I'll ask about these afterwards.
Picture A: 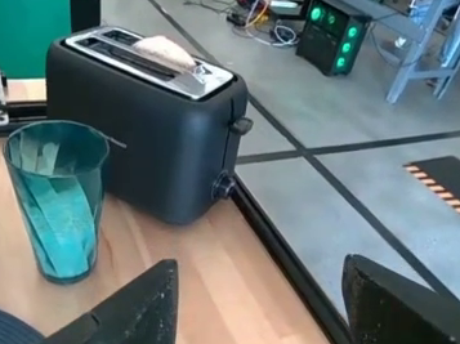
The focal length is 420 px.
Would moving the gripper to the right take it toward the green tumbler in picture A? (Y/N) N
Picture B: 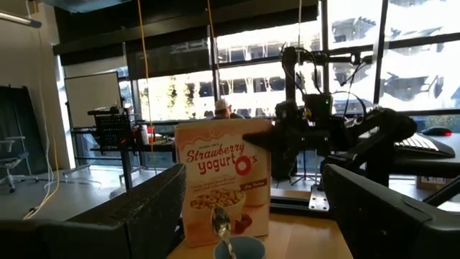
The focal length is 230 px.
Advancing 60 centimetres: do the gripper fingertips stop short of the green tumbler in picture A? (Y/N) N
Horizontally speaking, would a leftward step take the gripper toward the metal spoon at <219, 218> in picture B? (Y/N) Y
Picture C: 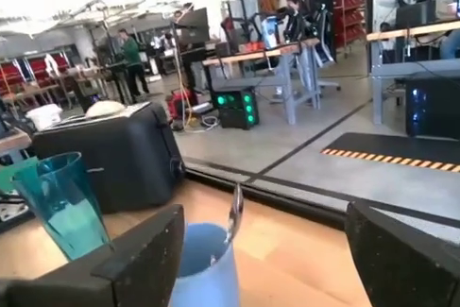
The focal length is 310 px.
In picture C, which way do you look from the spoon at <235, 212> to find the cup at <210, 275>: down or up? down
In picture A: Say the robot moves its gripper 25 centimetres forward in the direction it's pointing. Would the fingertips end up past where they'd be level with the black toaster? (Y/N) N
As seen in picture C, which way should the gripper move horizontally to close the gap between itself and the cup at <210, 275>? left
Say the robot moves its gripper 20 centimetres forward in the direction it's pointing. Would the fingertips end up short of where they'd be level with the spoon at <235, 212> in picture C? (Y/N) N
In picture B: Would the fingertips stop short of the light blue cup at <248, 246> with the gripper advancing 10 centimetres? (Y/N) Y
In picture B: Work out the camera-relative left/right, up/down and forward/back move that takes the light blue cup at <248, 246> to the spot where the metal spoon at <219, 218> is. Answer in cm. left by 4.6 centimetres, then up by 4.6 centimetres, then forward by 0.1 centimetres
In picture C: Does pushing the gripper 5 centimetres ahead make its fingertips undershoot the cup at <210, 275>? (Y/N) Y
